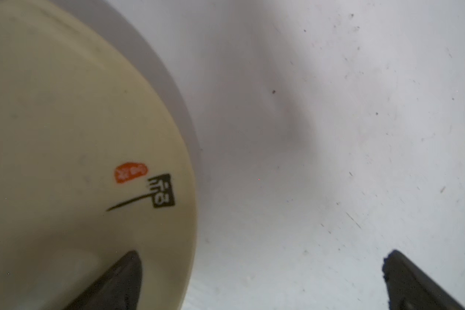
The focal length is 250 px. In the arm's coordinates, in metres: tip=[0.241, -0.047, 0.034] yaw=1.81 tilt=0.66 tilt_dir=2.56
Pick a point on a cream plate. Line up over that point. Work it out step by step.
Cream plate: at (42, 134)
Going straight down, the gripper lands at: (231, 234)
Offset right in the picture ≈ -0.066 m
Offset up in the picture ≈ 0.048 m
Picture right, in the arm's axes = (cos(yaw), sin(yaw)) = (cos(1.81), sin(1.81)) = (-0.237, 0.972)
Picture up, in the arm's axes = (-sin(yaw), cos(yaw)) = (-0.972, -0.237)
Move = offset right × picture right + offset up × picture up = -0.066 × (-0.237, 0.972) + 0.048 × (-0.972, -0.237) = (-0.031, -0.076) m
Target = tip + move = (0.241, -0.047) + (-0.031, -0.076) = (0.210, -0.123) m
Length of the move = √((-0.031)² + (-0.076)²) = 0.082 m
Lined up to begin with (within 0.02 m)? 0.082 ≥ 0.02, so no
